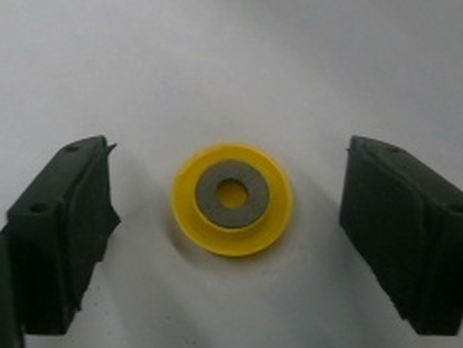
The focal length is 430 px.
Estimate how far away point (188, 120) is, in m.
0.122
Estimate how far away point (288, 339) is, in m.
0.094
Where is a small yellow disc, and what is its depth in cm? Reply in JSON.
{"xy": [243, 239], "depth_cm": 9.9}
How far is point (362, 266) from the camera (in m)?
0.101
